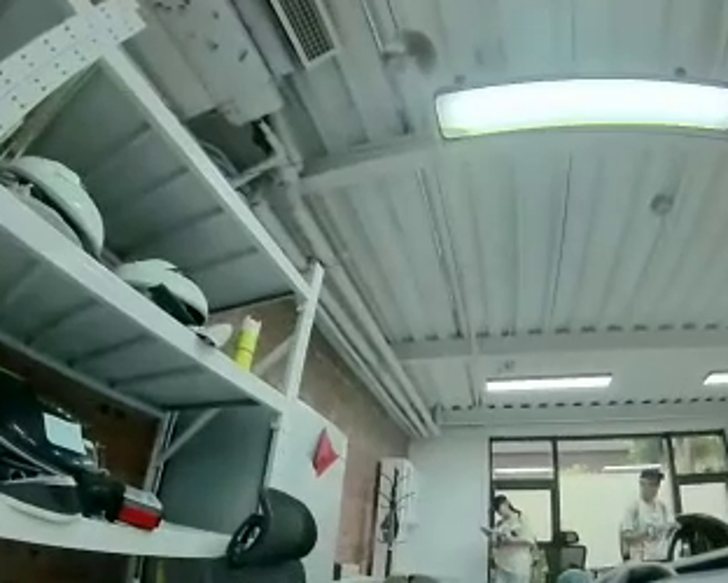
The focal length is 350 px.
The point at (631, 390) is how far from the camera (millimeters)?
3453 millimeters
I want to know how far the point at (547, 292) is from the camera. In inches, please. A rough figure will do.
99 inches
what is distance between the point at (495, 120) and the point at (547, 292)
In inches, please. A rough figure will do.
65 inches
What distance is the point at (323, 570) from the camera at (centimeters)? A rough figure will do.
105 centimeters
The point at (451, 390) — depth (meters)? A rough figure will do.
4.07 meters
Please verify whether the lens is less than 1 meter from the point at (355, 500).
nope
